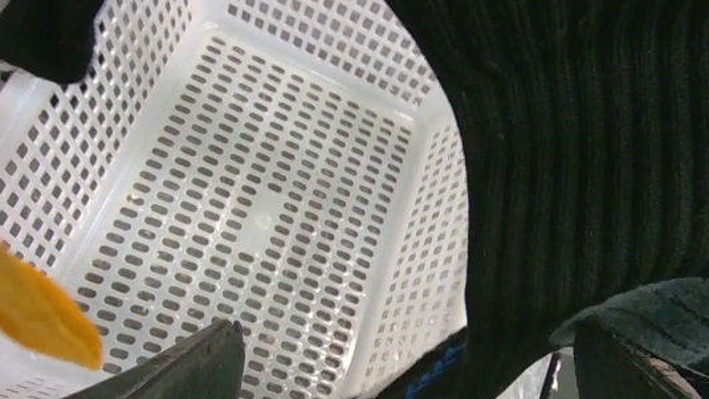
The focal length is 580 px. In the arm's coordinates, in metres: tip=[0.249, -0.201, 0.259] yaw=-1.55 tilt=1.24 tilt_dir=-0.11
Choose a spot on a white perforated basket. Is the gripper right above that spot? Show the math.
White perforated basket: at (240, 203)
Where the gripper would land: (405, 329)
Gap right in the image ≈ -0.035 m
Gap up in the image ≈ 0.136 m
Image right, in the arm's axes = (cos(yaw), sin(yaw)) = (cos(-1.55), sin(-1.55)) = (0.021, -1.000)
Image up, in the arm's axes = (-sin(yaw), cos(yaw)) = (1.000, 0.021)
Move = gap right × image right + gap up × image up = -0.035 × (0.021, -1.000) + 0.136 × (1.000, 0.021) = (0.135, 0.038) m
Goal = tip + move = (0.249, -0.201) + (0.135, 0.038) = (0.384, -0.163) m
Distance to move = √(0.135² + 0.038²) = 0.140 m
Lined up (within 0.02 m)? 0.140 ≥ 0.02, so no
